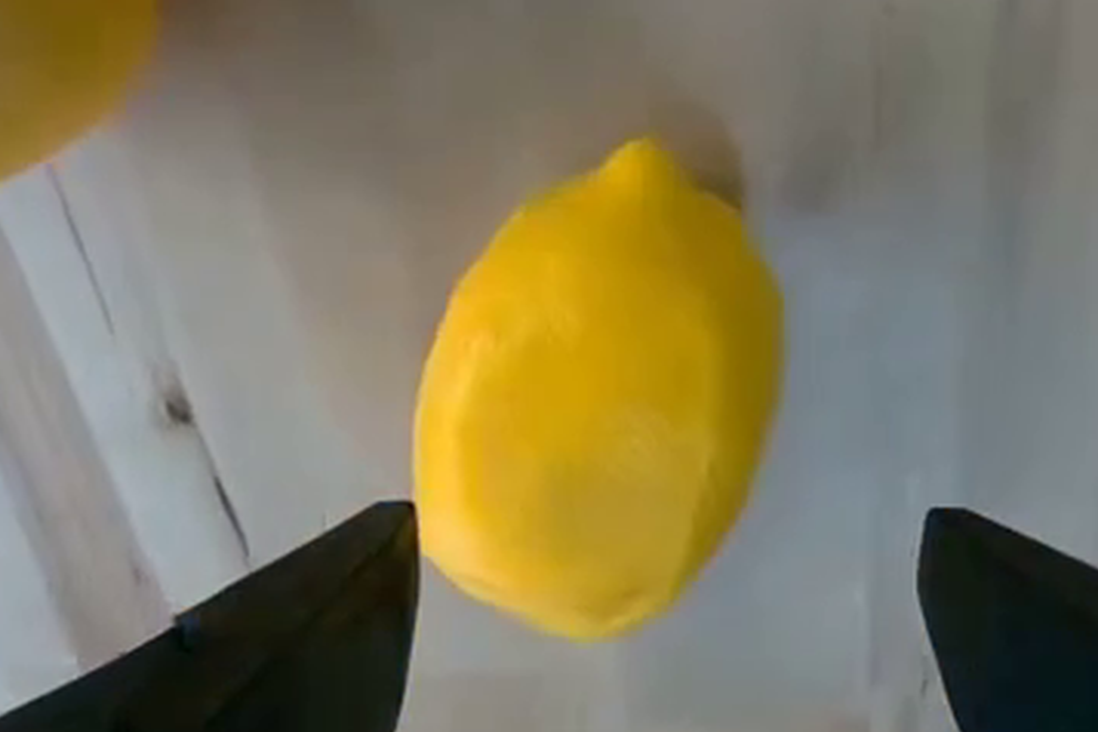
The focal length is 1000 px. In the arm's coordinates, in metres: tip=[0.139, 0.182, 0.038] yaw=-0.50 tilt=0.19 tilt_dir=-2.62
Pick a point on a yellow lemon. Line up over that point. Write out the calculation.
Yellow lemon: pixel (601, 395)
Where the gripper would land: (695, 502)
Error right in the image ≈ -0.011 m
Error up in the image ≈ 0.014 m
Image right, in the arm's axes = (cos(yaw), sin(yaw)) = (cos(-0.50), sin(-0.50)) = (0.878, -0.479)
Image up, in the arm's axes = (-sin(yaw), cos(yaw)) = (0.479, 0.878)
Move = error right × image right + error up × image up = -0.011 × (0.878, -0.479) + 0.014 × (0.479, 0.878) = (-0.003, 0.018) m
Target = tip + move = (0.139, 0.182) + (-0.003, 0.018) = (0.136, 0.200) m
Length of the move = √((-0.003)² + 0.018²) = 0.018 m
Lined up to begin with (within 0.02 m)? 0.018 < 0.02, so yes
